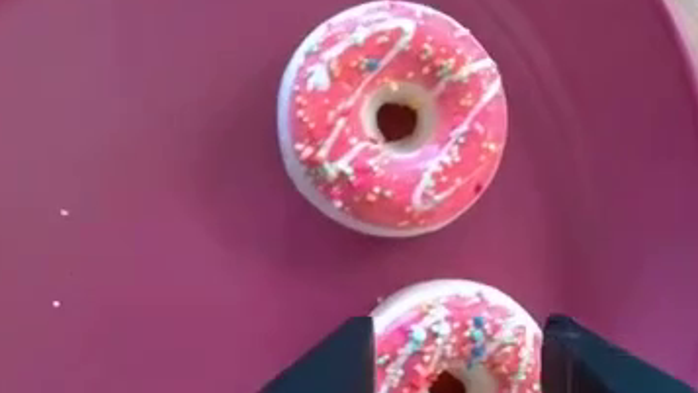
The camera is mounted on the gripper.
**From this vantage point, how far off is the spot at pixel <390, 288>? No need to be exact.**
~149 millimeters

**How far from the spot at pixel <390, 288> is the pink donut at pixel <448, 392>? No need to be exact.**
~27 millimeters

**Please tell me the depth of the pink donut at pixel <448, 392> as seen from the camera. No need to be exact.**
~139 millimeters

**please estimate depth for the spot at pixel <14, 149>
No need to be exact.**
~141 millimeters

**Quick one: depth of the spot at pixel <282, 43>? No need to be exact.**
~147 millimeters

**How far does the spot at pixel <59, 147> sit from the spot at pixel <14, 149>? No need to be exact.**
~9 millimeters

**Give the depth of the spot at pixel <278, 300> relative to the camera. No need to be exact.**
~147 millimeters

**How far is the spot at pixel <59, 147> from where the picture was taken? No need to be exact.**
~142 millimeters

